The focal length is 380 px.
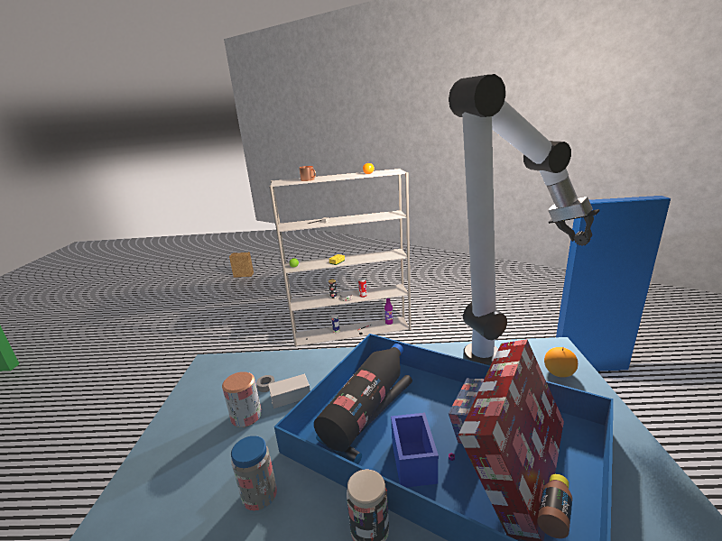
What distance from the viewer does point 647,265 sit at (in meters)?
2.012

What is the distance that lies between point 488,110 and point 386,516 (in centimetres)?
76.8

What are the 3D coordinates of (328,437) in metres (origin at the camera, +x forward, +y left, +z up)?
(0.795, 0.068, -0.346)

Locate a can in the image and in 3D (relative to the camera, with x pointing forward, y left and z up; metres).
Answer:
[242, 398], at (0.881, 0.272, -0.294)

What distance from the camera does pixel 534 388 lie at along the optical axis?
2.488 feet

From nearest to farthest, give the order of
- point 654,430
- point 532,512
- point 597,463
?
1. point 532,512
2. point 597,463
3. point 654,430

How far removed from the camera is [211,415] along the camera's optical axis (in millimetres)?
959

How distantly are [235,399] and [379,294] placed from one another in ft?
6.360

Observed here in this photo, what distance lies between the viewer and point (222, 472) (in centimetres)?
80.3

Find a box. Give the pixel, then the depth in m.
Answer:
[289,390], 0.965 m

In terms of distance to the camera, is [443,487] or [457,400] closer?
[443,487]

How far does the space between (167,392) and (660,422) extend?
2713mm

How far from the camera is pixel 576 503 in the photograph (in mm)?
688

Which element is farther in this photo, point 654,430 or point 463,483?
point 654,430

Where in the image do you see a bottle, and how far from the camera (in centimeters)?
(556,508), 59.9 centimeters

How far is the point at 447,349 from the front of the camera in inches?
45.16

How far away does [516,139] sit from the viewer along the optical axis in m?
0.892

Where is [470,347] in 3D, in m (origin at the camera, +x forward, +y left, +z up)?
(1.088, -0.310, -0.218)

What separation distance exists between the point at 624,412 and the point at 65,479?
2324 millimetres

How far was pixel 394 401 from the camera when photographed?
37.61 inches
